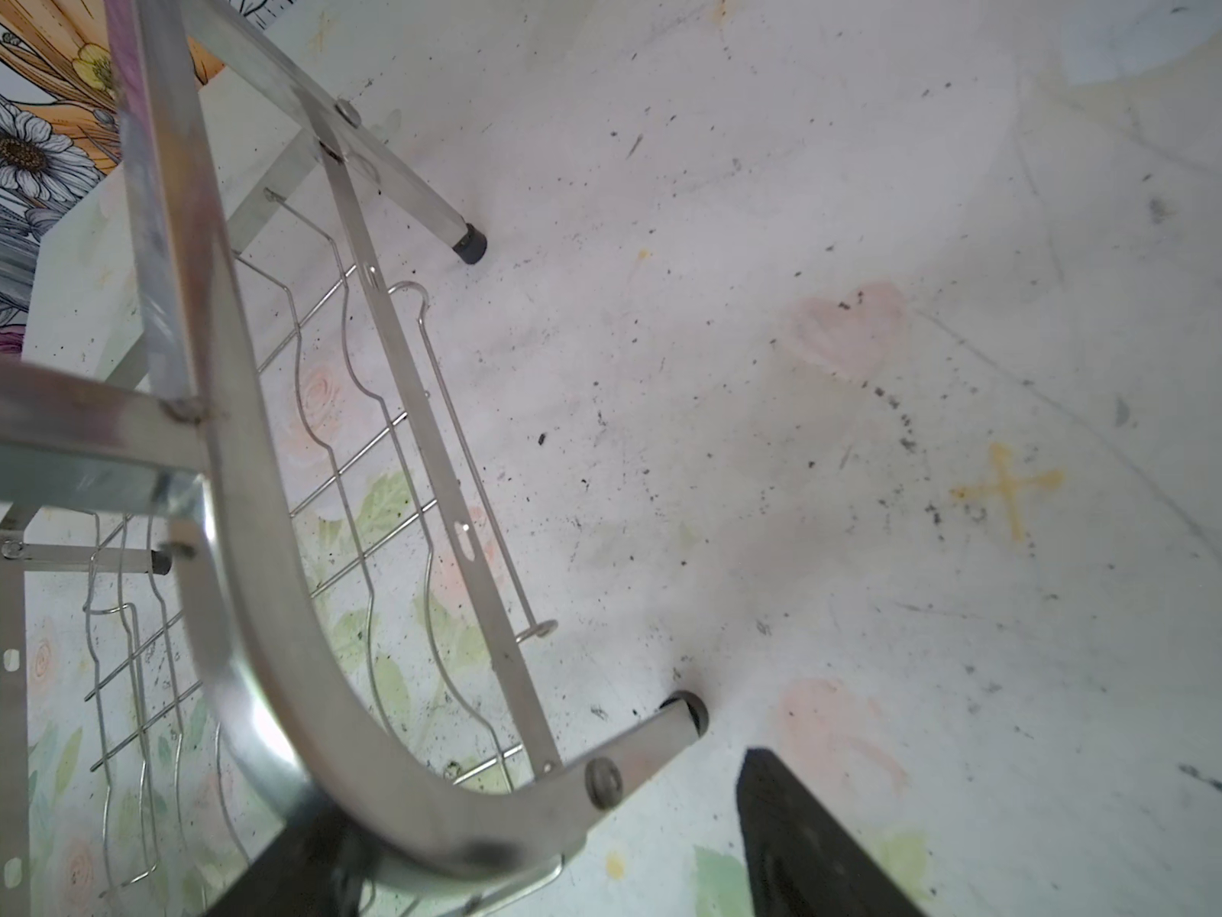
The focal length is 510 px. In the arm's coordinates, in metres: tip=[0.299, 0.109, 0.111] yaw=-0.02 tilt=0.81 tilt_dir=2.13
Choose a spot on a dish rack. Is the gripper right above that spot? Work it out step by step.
Dish rack: pixel (463, 813)
Going straight down, the gripper lands at: (624, 733)
Offset right in the picture ≈ -0.006 m
Offset up in the picture ≈ -0.001 m
Picture right, in the arm's axes = (cos(yaw), sin(yaw)) = (cos(-0.02), sin(-0.02)) = (1.000, -0.020)
Picture up, in the arm's axes = (-sin(yaw), cos(yaw)) = (0.020, 1.000)
Move = offset right × picture right + offset up × picture up = -0.006 × (1.000, -0.020) + (-0.001) × (0.020, 1.000) = (-0.006, -0.001) m
Target = tip + move = (0.299, 0.109) + (-0.006, -0.001) = (0.293, 0.108) m
Length of the move = √((-0.006)² + (-0.001)²) = 0.006 m
Lined up (within 0.02 m)? 0.006 < 0.02, so yes
